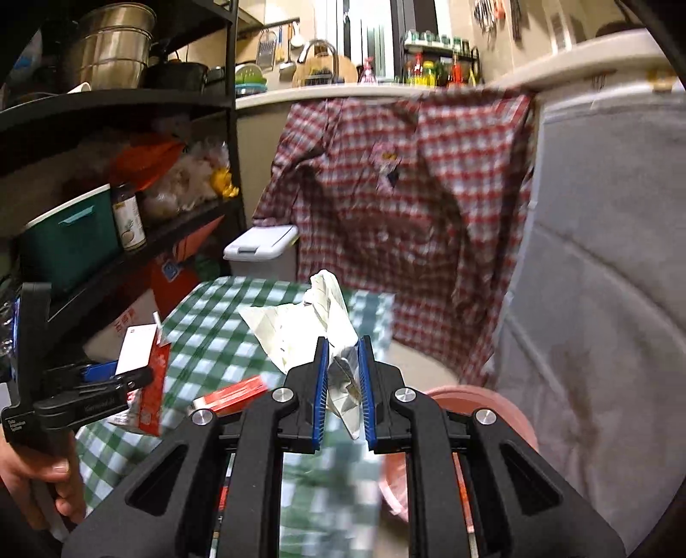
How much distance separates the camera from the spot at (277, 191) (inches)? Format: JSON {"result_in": 33}
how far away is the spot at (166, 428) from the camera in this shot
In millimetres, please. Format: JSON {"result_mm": 269}
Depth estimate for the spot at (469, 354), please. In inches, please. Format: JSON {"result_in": 26}
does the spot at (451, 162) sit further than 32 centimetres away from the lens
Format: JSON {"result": true}
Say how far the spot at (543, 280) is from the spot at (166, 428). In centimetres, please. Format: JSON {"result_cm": 63}
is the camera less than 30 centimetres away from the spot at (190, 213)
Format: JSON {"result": false}
